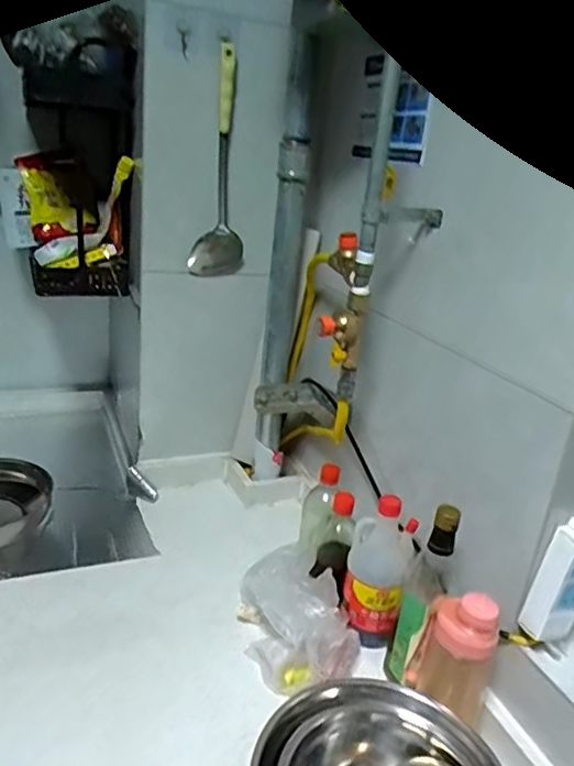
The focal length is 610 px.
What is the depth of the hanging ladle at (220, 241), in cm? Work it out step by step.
Edges: (221, 40), (220, 277)
True size ≈ 41.0 cm
Apparent size = √((221 - 220)² + (277 - 40)²) = 237 px
Depth = focal length × true size / apparent size = 610 × 41.0 / 237 = 105.5 cm
